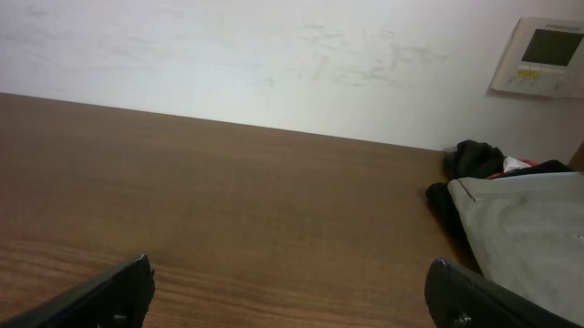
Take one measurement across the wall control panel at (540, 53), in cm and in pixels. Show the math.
Physical size ~ 13.0 cm
Edge pixels: (537, 94), (544, 19)
Size in pixels = sqrt((544 - 537)**2 + (94 - 19)**2) = 75 px
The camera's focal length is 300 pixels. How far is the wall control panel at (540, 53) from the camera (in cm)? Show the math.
Depth = focal length * physical size / size in pixels = 300 * 13.0 / 75 = 52.0 cm
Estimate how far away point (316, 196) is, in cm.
43.4
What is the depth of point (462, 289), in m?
0.077
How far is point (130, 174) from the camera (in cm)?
43.0
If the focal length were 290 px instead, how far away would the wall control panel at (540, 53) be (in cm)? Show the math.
Depth = focal length * physical size / size in pixels = 290 * 13.0 / 75 = 50.3 cm
